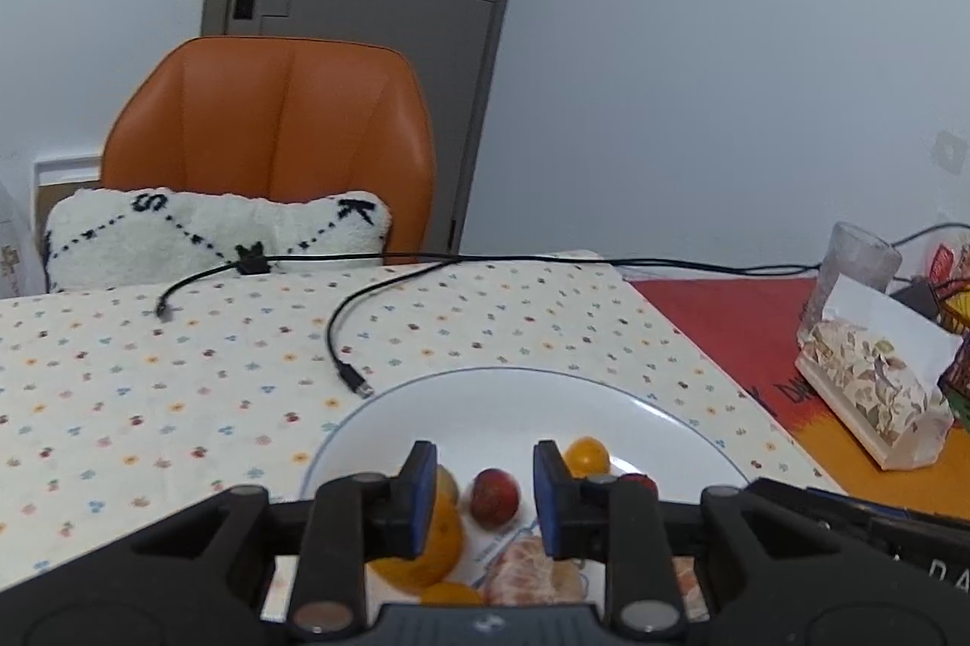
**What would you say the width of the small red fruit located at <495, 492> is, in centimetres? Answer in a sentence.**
The width of the small red fruit located at <495, 492> is 2.1 centimetres.

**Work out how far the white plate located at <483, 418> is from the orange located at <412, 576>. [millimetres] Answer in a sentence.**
The vector from the white plate located at <483, 418> to the orange located at <412, 576> has a length of 104 millimetres.

